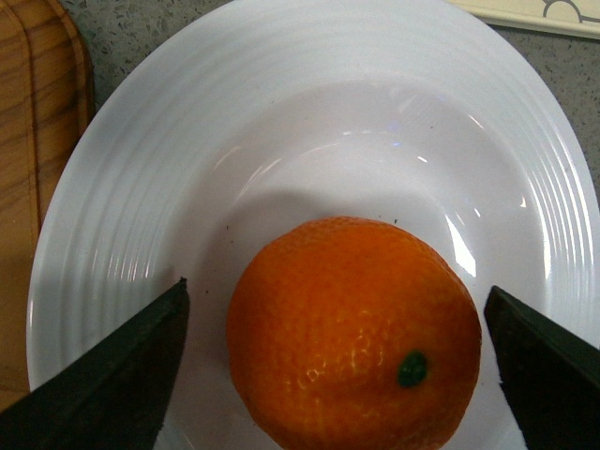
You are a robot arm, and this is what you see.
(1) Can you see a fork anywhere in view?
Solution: No, there's no fork.
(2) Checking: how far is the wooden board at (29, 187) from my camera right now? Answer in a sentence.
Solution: The depth is 109 millimeters.
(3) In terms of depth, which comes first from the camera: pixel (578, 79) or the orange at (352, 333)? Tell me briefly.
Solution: Going with the orange at (352, 333).
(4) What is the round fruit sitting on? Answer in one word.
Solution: Plate
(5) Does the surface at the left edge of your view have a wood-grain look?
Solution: Yes, it does.
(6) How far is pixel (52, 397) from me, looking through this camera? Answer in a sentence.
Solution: I'd say 62 millimeters.
